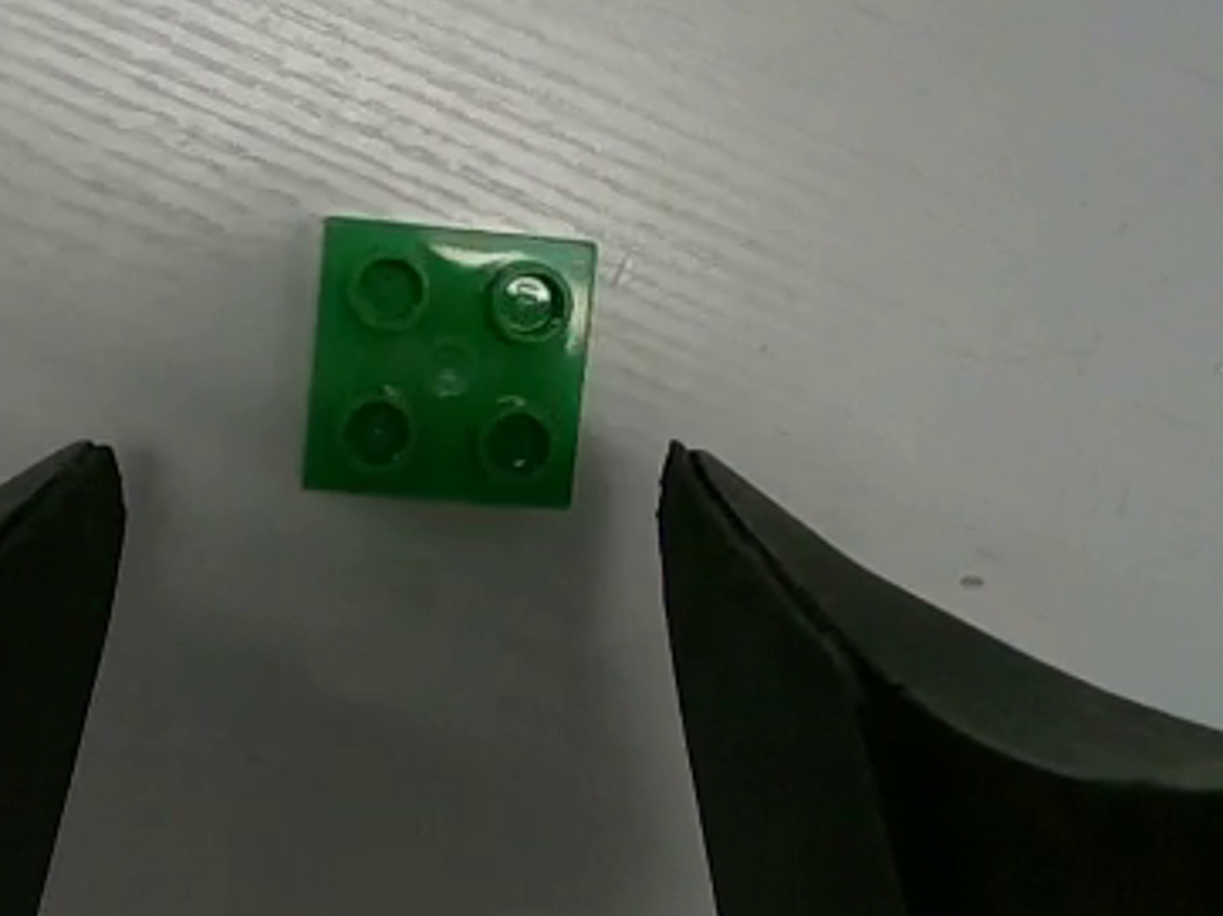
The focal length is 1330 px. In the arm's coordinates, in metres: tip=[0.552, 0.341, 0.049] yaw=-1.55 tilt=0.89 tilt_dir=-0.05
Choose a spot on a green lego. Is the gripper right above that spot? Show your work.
Green lego: pixel (447, 390)
Going straight down, the gripper lands at: (384, 474)
Gap right in the image ≈ 0.007 m
Gap up in the image ≈ 0.011 m
Image right, in the arm's axes = (cos(yaw), sin(yaw)) = (cos(-1.55), sin(-1.55)) = (0.021, -1.000)
Image up, in the arm's axes = (-sin(yaw), cos(yaw)) = (1.000, 0.021)
Move = gap right × image right + gap up × image up = 0.007 × (0.021, -1.000) + 0.011 × (1.000, 0.021) = (0.011, -0.007) m
New position = tip + move = (0.552, 0.341) + (0.011, -0.007) = (0.563, 0.334) m
Distance to move = √(0.011² + (-0.007)²) = 0.013 m
Lined up (within 0.02 m)? 0.013 < 0.02, so yes
